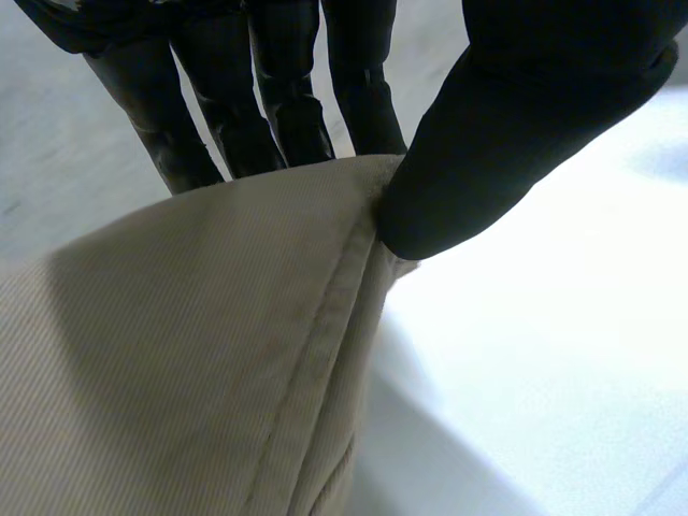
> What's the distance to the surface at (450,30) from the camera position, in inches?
27.2 in
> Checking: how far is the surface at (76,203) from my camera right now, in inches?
19.6 in
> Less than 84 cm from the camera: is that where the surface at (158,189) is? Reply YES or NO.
YES
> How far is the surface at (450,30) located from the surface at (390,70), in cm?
13.7 cm
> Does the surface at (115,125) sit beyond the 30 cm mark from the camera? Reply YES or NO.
YES
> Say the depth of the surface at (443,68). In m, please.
0.700 m
